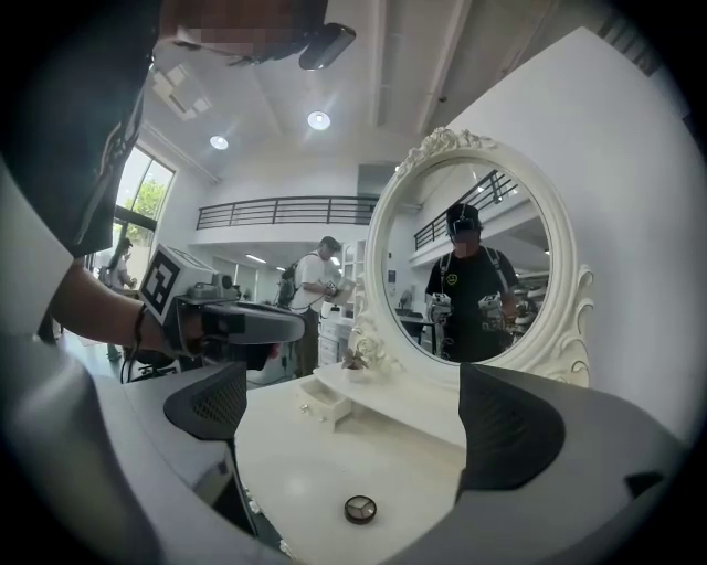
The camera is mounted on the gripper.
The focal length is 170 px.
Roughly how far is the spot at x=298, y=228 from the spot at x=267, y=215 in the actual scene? 987 millimeters
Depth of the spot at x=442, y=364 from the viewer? 366 millimeters
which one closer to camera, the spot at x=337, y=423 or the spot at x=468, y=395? the spot at x=468, y=395
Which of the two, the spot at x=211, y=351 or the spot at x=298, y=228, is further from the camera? the spot at x=298, y=228
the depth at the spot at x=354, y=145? 3844 millimeters
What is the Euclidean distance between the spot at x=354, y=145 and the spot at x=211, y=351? 5389 millimeters
